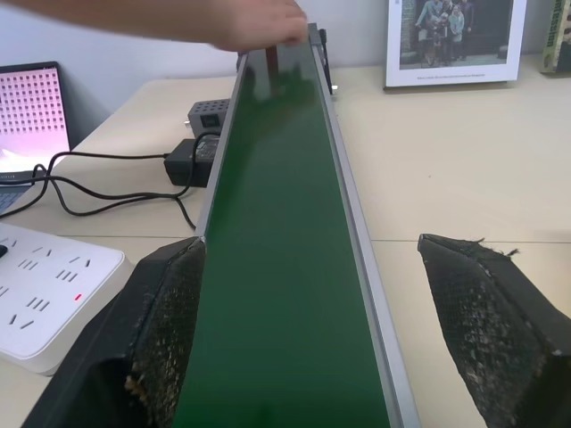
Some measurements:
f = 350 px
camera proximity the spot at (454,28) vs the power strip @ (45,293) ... the power strip @ (45,293)
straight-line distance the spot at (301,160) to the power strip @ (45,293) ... 0.20 m
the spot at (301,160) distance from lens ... 0.25 m
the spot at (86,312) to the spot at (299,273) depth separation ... 0.06 m
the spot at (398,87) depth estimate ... 0.52 m
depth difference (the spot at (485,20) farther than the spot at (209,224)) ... 0.25 m
